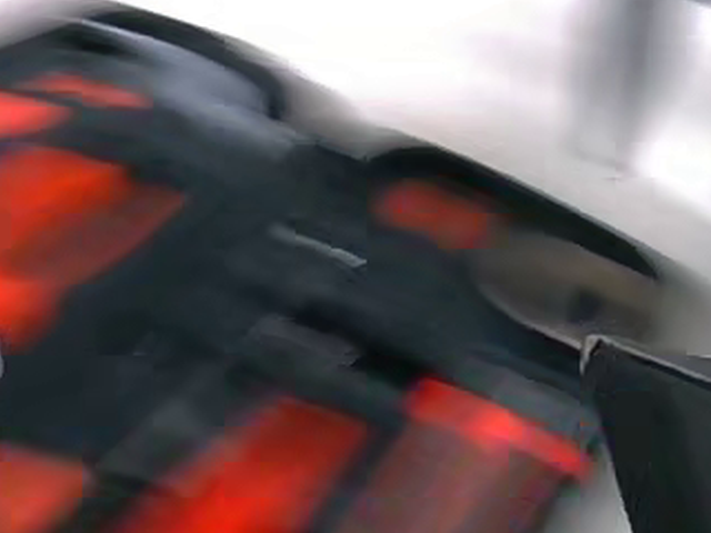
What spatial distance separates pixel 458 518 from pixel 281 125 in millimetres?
175

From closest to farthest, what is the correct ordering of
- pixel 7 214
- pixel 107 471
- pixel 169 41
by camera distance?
1. pixel 107 471
2. pixel 7 214
3. pixel 169 41

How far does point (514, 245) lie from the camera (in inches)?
12.39

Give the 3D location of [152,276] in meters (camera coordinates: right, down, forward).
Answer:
(-0.061, 0.003, 0.259)

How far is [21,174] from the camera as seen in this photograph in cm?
28.1

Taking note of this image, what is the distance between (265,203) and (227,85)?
3.04 inches

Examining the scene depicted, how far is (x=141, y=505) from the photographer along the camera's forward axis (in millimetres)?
205

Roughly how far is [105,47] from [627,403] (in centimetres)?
31.0

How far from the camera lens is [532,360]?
27.2 cm

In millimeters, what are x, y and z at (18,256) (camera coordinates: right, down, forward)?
(-100, -3, 254)

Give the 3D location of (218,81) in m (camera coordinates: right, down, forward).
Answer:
(-0.055, -0.074, 0.355)

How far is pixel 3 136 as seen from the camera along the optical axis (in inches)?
11.55

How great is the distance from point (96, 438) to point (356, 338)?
0.278 ft

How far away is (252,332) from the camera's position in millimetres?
253

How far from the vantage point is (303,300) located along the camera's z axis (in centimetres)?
26.9

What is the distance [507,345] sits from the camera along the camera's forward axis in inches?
10.83

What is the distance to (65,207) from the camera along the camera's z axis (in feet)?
0.90

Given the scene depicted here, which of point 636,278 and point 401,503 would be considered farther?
point 636,278

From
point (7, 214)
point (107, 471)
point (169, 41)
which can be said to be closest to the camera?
point (107, 471)

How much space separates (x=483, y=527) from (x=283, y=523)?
0.05 m

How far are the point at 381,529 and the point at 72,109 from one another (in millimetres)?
192

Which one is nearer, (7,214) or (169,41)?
(7,214)
